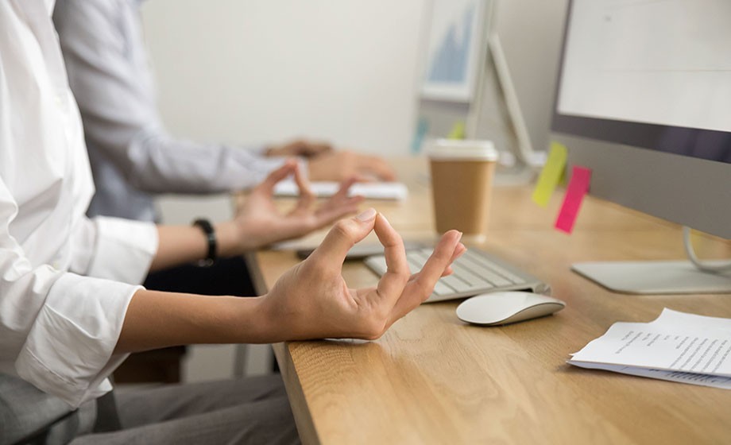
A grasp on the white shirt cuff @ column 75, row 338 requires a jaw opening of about 12 cm.
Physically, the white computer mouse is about 11 cm in length.
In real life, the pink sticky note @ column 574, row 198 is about 8 cm long.
